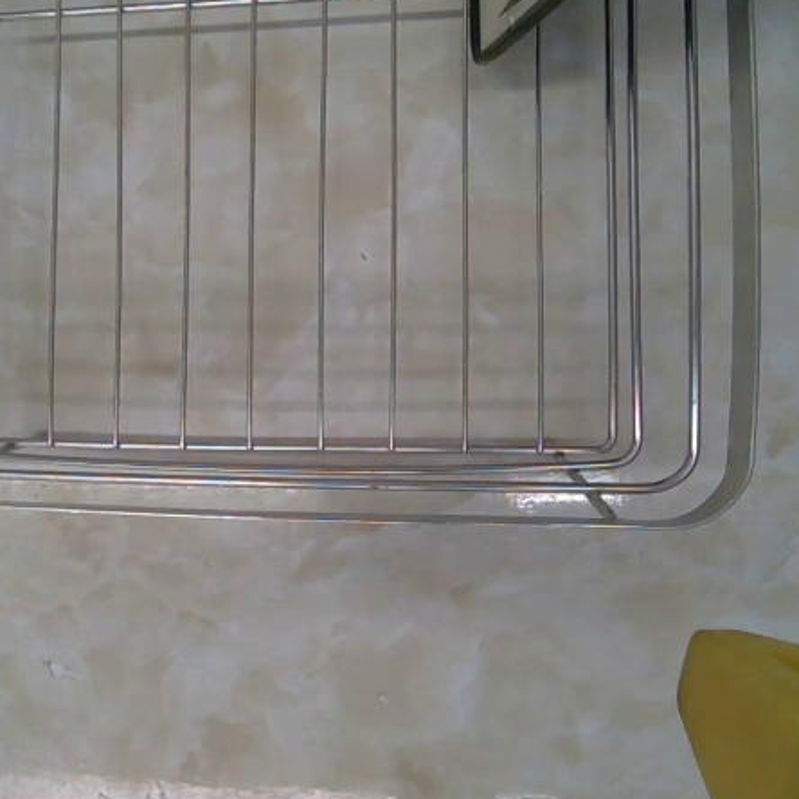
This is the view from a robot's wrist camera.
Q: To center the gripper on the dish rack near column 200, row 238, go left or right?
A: Left.
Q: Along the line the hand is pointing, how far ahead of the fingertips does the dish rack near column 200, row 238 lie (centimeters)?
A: 26.2 centimeters.
